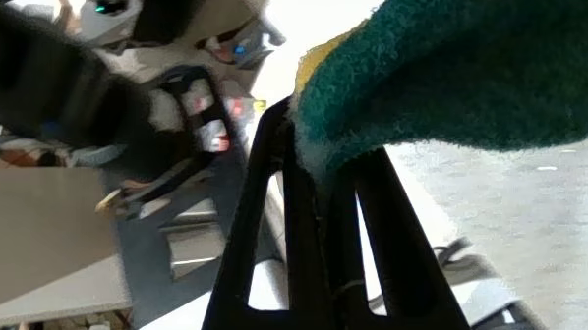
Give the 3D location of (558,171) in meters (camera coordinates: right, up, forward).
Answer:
(0.121, -0.003, 0.299)

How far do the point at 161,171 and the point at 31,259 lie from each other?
4.186 feet

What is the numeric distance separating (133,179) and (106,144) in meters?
0.058

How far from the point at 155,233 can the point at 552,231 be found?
0.362 metres

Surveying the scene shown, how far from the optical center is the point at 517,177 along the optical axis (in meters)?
0.316

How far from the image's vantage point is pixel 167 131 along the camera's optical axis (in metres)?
0.537

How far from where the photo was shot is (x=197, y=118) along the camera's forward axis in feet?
1.890

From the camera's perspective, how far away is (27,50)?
0.417m

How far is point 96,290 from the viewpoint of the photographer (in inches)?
74.05

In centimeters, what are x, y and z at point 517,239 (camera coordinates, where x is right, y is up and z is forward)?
(10.8, -3.6, 31.6)

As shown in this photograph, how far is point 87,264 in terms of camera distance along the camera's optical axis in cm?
183.8

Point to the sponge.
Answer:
[507,18]

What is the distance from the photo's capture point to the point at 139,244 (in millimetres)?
572

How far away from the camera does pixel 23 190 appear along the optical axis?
1580mm
